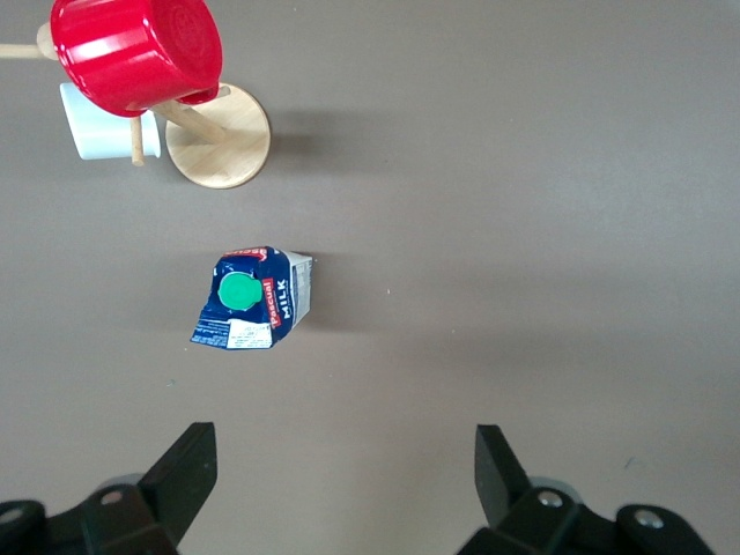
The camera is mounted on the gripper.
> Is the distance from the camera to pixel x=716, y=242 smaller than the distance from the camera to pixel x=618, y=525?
No.
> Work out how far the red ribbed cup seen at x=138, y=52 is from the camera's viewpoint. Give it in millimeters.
256
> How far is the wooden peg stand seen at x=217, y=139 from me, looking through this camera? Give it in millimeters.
529
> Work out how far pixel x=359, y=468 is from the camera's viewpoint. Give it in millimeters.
607
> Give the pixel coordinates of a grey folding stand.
No grey folding stand visible.
